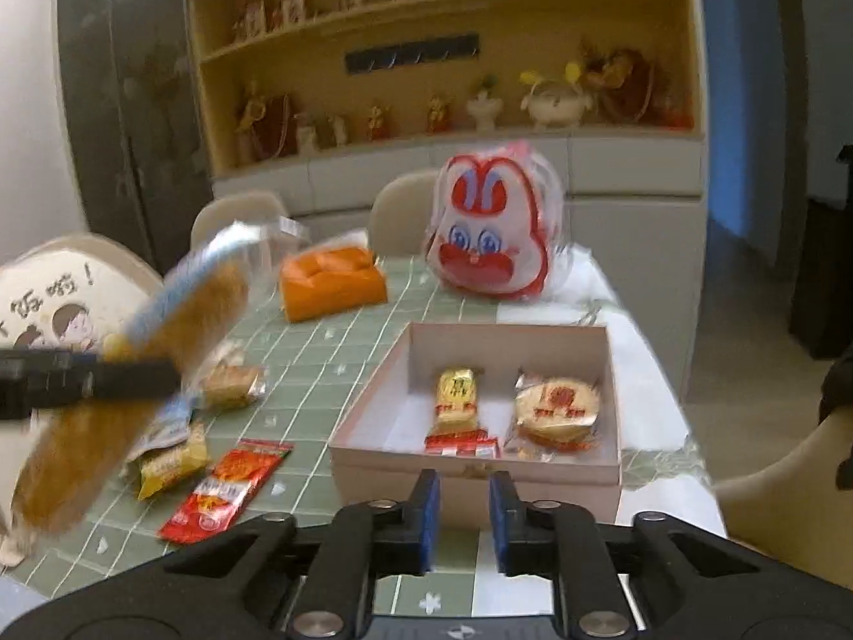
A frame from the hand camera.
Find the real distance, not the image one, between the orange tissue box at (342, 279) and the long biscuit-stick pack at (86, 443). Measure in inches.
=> 22.4
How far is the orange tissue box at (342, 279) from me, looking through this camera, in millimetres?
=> 692
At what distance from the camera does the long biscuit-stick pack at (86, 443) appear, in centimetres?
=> 14.6
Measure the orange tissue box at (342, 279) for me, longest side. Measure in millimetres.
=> 149
